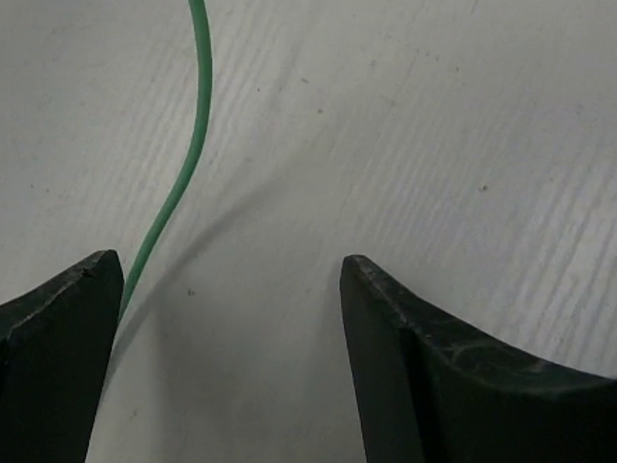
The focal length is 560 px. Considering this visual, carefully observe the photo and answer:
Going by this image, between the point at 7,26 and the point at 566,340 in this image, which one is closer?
the point at 566,340

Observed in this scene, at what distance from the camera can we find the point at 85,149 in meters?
0.172

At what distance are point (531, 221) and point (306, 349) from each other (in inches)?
2.70

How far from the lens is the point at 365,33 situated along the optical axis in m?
0.164

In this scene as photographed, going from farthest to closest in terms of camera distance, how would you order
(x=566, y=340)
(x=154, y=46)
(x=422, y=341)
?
1. (x=154, y=46)
2. (x=566, y=340)
3. (x=422, y=341)

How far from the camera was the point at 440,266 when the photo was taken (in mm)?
154

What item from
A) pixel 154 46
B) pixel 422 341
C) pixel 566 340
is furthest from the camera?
pixel 154 46

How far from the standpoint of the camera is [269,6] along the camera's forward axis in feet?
0.555

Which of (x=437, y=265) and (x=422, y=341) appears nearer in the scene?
(x=422, y=341)

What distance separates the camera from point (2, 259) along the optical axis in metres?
0.172

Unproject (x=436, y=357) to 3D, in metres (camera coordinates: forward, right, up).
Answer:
(0.083, 0.018, -0.018)

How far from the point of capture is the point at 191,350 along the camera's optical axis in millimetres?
160

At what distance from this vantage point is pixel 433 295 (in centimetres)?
15.3

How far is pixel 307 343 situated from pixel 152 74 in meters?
0.096

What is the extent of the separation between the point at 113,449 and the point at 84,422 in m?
0.046

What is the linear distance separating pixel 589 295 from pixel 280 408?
8.5 centimetres

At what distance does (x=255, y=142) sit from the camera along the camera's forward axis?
0.540 ft

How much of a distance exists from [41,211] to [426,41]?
13.0 centimetres

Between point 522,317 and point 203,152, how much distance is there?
0.100m

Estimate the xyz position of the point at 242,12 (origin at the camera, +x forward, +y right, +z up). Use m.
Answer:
(0.170, -0.021, 0.069)

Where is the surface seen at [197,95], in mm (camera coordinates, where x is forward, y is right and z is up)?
(169, -35, 42)

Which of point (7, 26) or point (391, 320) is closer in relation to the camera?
point (391, 320)

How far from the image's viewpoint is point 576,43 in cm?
15.5
